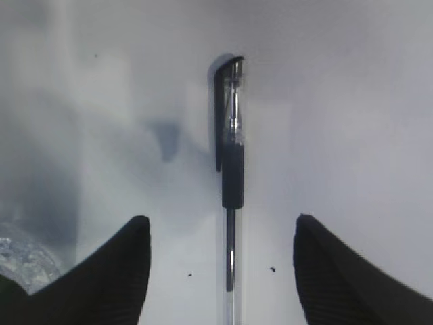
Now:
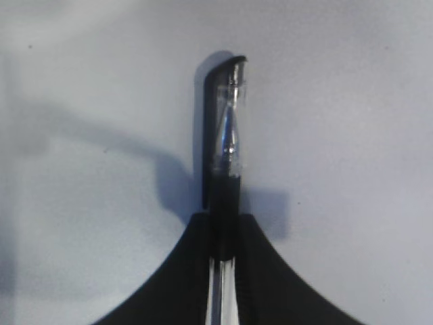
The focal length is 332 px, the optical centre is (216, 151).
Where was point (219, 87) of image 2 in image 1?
[225, 79]
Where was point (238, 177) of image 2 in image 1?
[242, 146]
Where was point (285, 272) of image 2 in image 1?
on the gripper
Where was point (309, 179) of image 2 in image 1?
[298, 151]
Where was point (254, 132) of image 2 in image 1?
[253, 114]
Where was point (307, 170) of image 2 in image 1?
[296, 144]
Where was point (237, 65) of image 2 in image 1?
[237, 62]
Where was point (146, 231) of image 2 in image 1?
[173, 194]
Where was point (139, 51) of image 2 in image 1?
[167, 57]
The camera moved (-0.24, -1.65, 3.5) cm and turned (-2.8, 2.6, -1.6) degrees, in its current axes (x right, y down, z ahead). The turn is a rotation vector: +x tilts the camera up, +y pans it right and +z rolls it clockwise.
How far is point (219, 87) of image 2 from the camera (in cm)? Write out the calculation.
Same point in image 1: (225, 79)
Lens distortion: small
Corrected for the turn = (225, 79) rotated by (2.8, -2.6, 1.6) degrees = (212, 62)
Disparity in y = 62 - 87 = -25 px
Pixels from centre = 62 - 151 = -89 px
Depth = (focal length * move down - pixels from centre * move ahead) / disparity = (332 * (-1.65) - (-89) * 3.5) / (-25) = (-547.8 - (-311.5)) / (-25) = -236.3 / (-25) = 9.5 cm
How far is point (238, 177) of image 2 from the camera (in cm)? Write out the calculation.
Same point in image 1: (242, 146)
Lens distortion: small
Corrected for the turn = (242, 146) rotated by (2.8, -2.6, 1.6) degrees = (227, 130)
Disparity in y = 130 - 177 = -47 px
Pixels from centre = 130 - 151 = -21 px
Depth = (focal length * move down - pixels from centre * move ahead) / disparity = (332 * (-1.65) - (-21) * 3.5) / (-47) = (-547.8 - (-73.5)) / (-47) = -474.3 / (-47) = 10.1 cm
